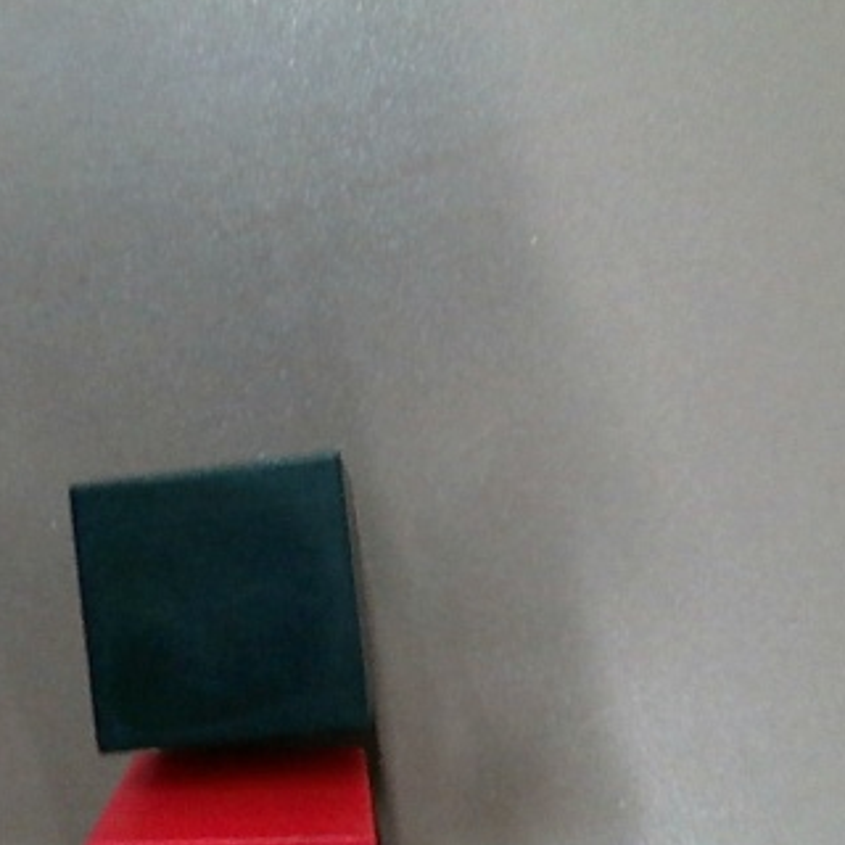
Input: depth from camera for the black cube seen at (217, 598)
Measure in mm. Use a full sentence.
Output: Relative to the camera, the black cube seen at (217, 598) sits at a depth of 126 millimetres.
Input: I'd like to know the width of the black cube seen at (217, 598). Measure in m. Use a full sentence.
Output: In reality, the black cube seen at (217, 598) is 0.03 metres wide.
